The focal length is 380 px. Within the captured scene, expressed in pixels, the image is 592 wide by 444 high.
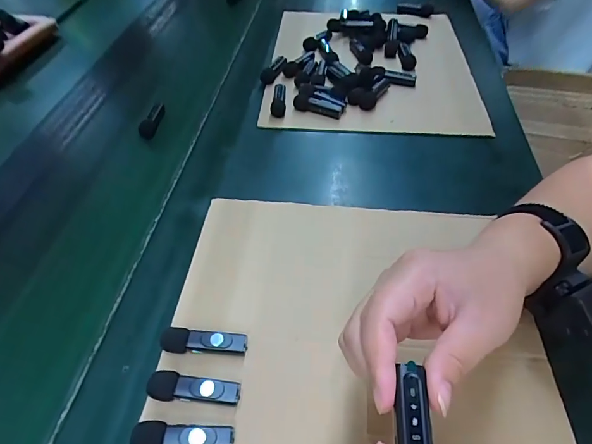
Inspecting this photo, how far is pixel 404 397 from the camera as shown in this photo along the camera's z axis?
7.06 inches

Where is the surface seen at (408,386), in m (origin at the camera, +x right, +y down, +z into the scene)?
(0.053, 0.078, 0.182)

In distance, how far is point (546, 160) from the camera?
671 mm

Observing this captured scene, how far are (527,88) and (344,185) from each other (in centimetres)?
50.1

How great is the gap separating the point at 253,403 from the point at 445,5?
2.579ft

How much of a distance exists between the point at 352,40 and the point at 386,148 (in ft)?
0.851

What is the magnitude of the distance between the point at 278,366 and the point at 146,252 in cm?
17.7

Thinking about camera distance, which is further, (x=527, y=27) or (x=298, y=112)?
(x=527, y=27)

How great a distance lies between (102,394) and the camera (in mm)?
282

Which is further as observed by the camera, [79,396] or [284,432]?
[79,396]

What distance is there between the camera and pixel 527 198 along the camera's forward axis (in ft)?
1.145

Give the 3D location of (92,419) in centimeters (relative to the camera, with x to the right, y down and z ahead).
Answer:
(-14.5, 14.1, 27.1)

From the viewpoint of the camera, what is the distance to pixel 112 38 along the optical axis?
4.004 feet

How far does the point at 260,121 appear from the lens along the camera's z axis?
0.493m

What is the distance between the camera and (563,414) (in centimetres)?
27.1

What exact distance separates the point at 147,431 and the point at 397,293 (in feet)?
0.627

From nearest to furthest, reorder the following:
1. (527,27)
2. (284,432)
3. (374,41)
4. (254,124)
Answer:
1. (284,432)
2. (254,124)
3. (374,41)
4. (527,27)

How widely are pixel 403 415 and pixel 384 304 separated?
51mm

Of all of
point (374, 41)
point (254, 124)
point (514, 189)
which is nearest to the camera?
point (514, 189)

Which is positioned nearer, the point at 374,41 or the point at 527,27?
the point at 374,41

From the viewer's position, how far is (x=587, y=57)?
0.744 meters

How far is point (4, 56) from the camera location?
597mm

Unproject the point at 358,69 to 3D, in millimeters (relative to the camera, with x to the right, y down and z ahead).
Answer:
(89, -215, 537)
